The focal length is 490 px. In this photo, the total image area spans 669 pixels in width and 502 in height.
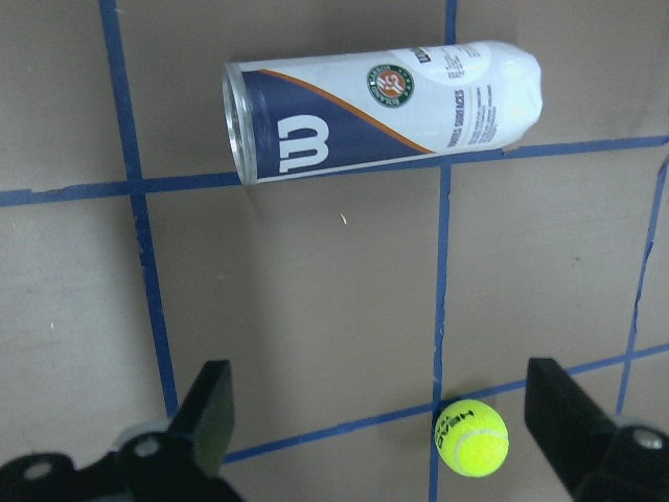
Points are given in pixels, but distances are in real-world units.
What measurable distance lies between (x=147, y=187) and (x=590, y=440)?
1.000 ft

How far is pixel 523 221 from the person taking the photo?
0.441m

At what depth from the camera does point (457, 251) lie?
42.8 cm

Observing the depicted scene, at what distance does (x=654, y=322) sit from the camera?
21.30 inches

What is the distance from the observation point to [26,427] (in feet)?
1.167

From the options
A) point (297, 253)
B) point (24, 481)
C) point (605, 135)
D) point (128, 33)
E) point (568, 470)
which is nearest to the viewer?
point (24, 481)

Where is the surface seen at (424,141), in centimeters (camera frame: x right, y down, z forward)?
(5.3, -7.0, 31.6)

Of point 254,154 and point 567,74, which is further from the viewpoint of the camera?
point 567,74

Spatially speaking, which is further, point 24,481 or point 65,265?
point 65,265

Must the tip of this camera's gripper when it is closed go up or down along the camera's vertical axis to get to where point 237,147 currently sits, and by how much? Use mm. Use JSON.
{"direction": "up", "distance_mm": 100}

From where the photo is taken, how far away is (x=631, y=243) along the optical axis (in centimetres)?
49.2

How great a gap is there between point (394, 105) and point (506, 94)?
0.081 m

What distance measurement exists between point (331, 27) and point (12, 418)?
36.0cm

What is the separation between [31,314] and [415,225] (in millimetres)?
290

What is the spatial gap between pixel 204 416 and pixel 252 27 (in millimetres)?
280

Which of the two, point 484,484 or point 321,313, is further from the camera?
point 484,484

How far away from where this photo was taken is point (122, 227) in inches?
13.21

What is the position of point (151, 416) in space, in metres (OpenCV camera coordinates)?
(-0.151, 0.132, 0.385)

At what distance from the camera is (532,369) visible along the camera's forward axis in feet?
0.457

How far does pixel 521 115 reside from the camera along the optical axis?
33.1 cm

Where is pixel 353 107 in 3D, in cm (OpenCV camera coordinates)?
(0.6, -8.4, 28.7)

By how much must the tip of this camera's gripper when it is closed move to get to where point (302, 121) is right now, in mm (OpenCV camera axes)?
(-35, -111, 120)

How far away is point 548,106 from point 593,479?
38.9 cm

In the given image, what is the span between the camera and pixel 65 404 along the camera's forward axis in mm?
360

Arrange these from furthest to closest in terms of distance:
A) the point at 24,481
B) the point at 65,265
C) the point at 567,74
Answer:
the point at 567,74, the point at 65,265, the point at 24,481

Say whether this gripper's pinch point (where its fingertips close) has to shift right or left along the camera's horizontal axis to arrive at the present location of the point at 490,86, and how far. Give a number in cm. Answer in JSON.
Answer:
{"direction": "right", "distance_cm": 8.3}

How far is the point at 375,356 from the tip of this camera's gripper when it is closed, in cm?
28.2
